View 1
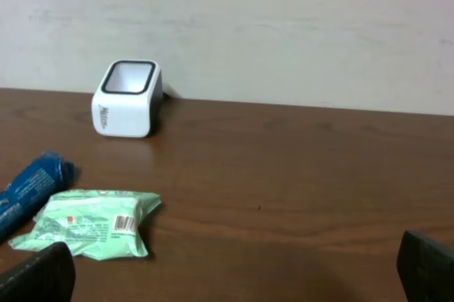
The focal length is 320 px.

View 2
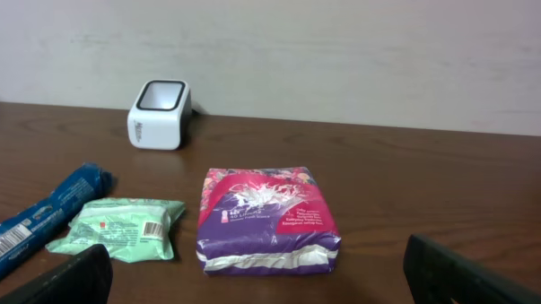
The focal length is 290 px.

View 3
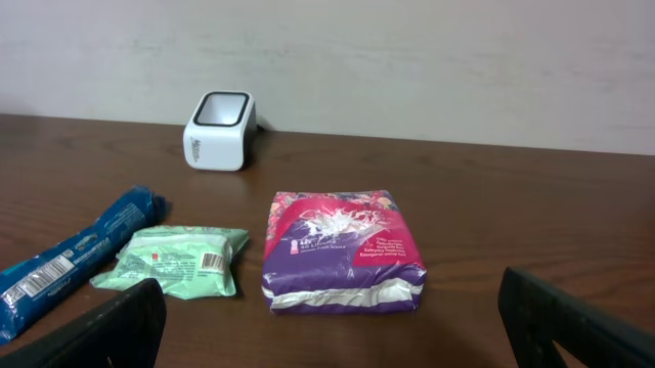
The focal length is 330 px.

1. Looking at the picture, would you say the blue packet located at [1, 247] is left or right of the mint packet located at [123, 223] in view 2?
left
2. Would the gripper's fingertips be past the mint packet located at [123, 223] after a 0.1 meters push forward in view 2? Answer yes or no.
No.
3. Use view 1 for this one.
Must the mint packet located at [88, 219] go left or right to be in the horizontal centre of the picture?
right
